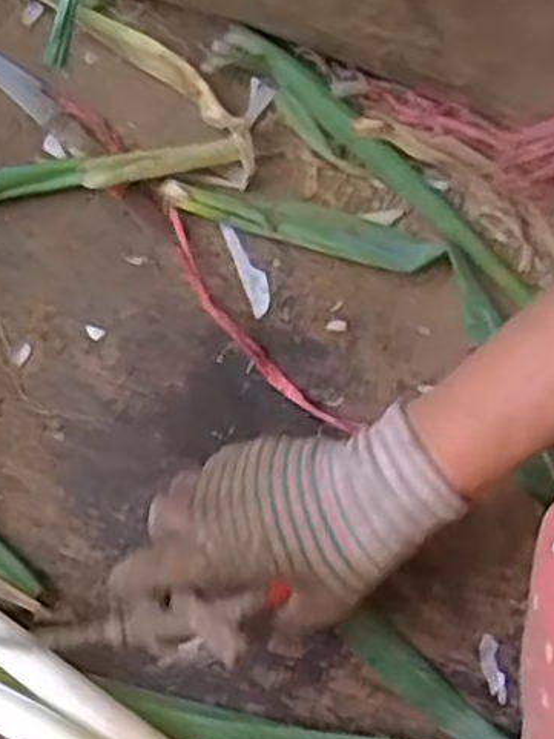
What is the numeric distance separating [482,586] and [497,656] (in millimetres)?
40

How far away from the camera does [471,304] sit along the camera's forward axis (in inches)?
23.55

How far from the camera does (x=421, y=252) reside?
1.984 feet

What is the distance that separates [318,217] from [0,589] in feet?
0.978

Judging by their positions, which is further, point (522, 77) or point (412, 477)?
point (522, 77)

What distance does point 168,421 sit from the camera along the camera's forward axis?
58.9cm

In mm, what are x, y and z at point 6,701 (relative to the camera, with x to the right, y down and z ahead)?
(-143, 175, 492)

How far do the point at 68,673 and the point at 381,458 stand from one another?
20.3cm

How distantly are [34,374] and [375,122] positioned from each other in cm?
26.3

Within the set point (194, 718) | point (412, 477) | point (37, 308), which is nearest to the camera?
point (412, 477)

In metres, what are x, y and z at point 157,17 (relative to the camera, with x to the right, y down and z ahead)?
(-0.081, -0.234, 0.644)

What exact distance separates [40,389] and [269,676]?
21.8 cm

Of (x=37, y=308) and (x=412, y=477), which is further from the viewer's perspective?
(x=37, y=308)

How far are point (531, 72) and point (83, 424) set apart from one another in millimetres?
326

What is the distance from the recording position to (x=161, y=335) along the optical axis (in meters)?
0.601

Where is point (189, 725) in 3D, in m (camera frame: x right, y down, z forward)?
(-0.049, 0.196, 0.526)

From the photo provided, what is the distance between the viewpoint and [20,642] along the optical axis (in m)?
0.505

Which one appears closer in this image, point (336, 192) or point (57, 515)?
point (57, 515)

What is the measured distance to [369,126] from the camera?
2.026ft

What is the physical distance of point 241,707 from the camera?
0.548 meters

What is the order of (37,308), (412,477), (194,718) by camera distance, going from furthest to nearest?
1. (37,308)
2. (194,718)
3. (412,477)

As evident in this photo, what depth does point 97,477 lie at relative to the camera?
576 mm

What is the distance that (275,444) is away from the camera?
0.492m
